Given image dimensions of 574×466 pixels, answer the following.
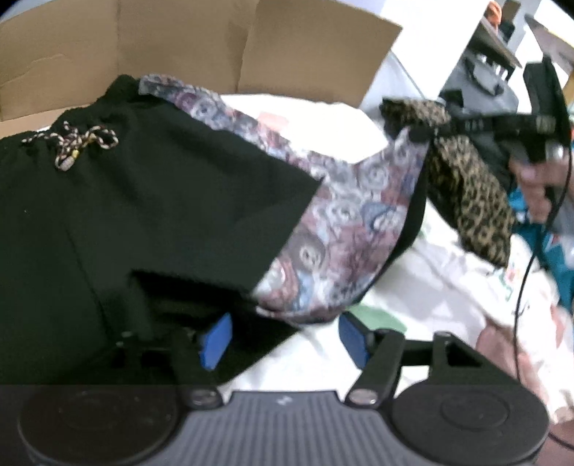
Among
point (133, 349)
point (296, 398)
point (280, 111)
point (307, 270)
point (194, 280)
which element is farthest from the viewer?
point (280, 111)

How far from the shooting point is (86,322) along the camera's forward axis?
134 millimetres

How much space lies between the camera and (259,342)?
171 millimetres

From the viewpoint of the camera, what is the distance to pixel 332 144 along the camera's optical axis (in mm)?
380

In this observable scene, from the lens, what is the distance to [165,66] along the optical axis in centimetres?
37.6

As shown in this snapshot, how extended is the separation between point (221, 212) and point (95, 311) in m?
0.13

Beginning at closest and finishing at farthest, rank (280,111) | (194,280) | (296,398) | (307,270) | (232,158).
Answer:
(296,398)
(194,280)
(307,270)
(232,158)
(280,111)

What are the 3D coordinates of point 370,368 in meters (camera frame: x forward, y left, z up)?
(0.073, -0.026, -0.041)

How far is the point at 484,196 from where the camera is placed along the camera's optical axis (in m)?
0.33

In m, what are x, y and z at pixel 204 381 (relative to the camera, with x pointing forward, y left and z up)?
(0.066, 0.023, -0.042)

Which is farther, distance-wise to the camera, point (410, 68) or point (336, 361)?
point (410, 68)

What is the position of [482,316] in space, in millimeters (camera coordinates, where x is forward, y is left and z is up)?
(246, -229, -93)

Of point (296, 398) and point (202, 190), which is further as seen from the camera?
point (202, 190)

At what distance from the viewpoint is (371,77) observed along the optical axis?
0.45m

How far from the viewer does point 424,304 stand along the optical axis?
23.8cm

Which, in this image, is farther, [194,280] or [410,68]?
[410,68]

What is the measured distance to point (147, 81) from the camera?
28.3cm

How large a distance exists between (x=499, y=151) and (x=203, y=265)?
2.301 feet

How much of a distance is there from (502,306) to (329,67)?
47.4 cm

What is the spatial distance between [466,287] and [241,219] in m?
0.26

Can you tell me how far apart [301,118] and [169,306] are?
13.72 inches

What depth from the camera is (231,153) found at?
0.899ft

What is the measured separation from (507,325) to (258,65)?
546 millimetres
